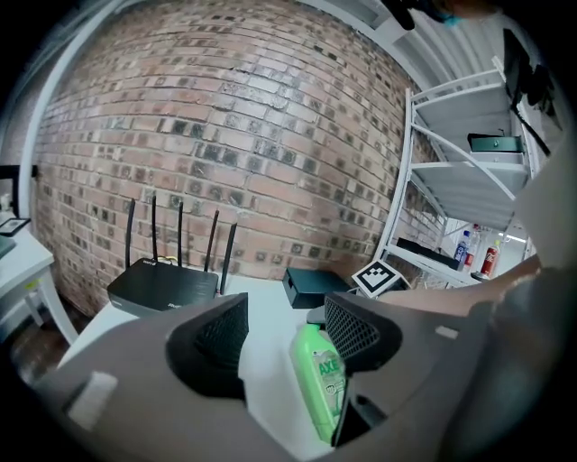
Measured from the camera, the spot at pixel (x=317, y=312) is 229 millimeters away.
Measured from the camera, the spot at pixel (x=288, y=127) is 403 millimeters away.
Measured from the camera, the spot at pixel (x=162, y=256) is 378 millimeters away.
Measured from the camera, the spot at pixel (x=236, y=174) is 397 millimeters away.
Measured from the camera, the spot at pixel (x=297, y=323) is 332 millimeters away.
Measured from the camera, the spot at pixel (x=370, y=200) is 564 millimeters away.
